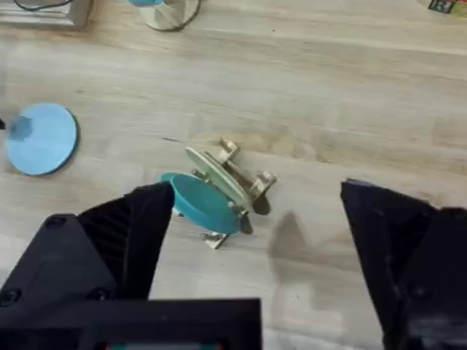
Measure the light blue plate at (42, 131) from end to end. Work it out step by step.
Physical span ≈ 11.7 cm
Edge pixels: (14, 166), (68, 112)
Span in pixels = √((68 - 14)² + (166 - 112)²) = 76 px
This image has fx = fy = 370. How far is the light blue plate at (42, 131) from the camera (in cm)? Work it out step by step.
Depth = focal length · physical span / span in pixels = 370 · 11.7 / 76 = 57.0 cm
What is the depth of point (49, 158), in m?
0.56
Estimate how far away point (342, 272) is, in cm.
47.4
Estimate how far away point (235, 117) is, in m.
0.54
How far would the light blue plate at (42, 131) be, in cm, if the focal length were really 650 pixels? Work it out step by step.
Depth = focal length · physical span / span in pixels = 650 · 11.7 / 76 = 100.1 cm
